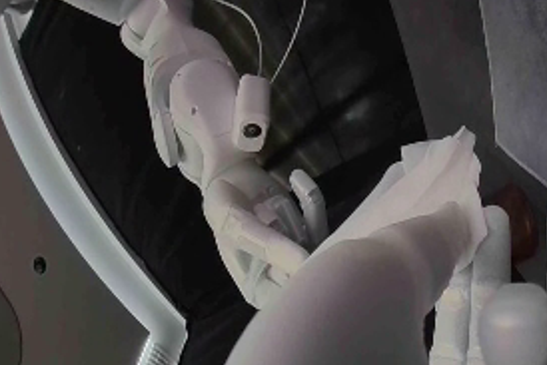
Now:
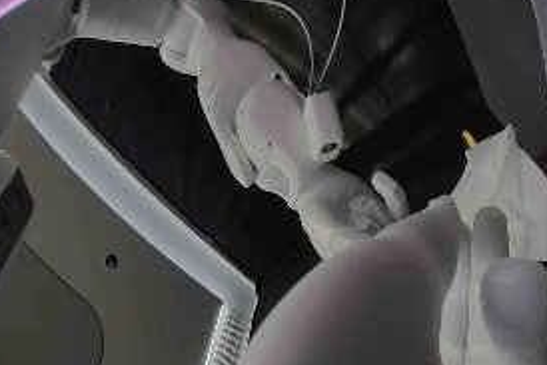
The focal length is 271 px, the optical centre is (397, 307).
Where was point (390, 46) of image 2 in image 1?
[346, 96]
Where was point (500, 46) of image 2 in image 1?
[450, 96]
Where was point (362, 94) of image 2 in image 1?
[313, 139]
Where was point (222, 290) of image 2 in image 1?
[150, 321]
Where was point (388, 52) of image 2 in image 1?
[344, 102]
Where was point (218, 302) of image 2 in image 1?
[145, 333]
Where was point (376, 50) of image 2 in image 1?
[332, 98]
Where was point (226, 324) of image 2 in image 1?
[151, 357]
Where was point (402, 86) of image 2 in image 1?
[352, 136]
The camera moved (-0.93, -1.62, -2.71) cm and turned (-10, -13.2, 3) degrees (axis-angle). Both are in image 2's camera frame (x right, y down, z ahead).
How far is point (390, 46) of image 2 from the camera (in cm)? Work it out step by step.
Same point in image 1: (346, 96)
Lens distortion: too large to triangulate
Depth by eye ≈ 83.5 cm
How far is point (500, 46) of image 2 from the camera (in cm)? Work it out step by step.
Same point in image 1: (450, 96)
Lens distortion: too large to triangulate
Depth by eye ≈ 33.6 cm
